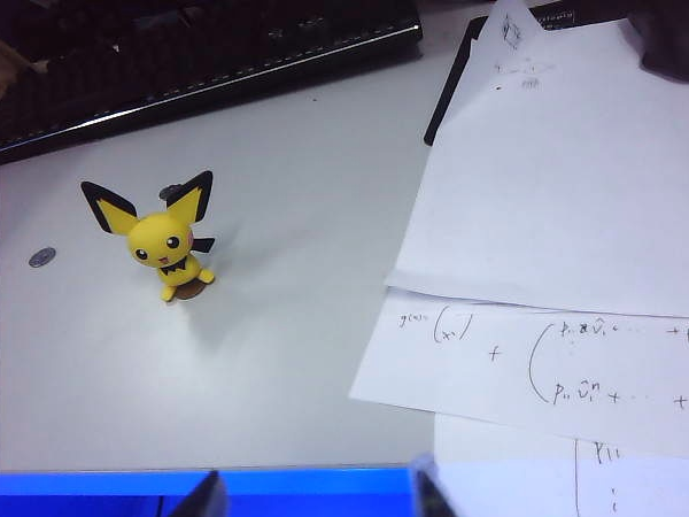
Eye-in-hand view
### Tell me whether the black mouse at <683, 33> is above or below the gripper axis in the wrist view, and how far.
39 mm up.

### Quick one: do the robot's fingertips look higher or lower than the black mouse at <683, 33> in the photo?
Lower.

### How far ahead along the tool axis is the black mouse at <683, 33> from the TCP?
303 mm.

